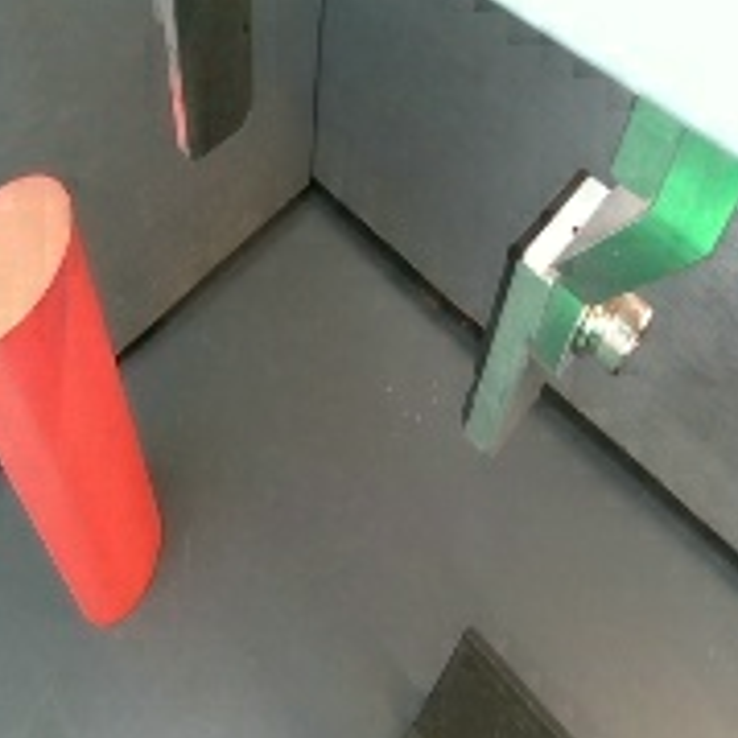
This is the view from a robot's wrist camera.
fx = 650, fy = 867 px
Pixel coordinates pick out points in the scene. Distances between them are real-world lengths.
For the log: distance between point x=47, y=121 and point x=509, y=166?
~242 mm
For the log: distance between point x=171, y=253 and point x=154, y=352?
~43 mm
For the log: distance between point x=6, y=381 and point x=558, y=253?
~146 mm
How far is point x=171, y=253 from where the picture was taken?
Close to 354 mm.
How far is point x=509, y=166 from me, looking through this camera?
I'd estimate 358 mm.
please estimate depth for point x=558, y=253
About 112 mm from the camera.
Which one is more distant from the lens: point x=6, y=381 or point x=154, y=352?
It's point x=154, y=352.
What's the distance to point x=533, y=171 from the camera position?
Its depth is about 352 mm.
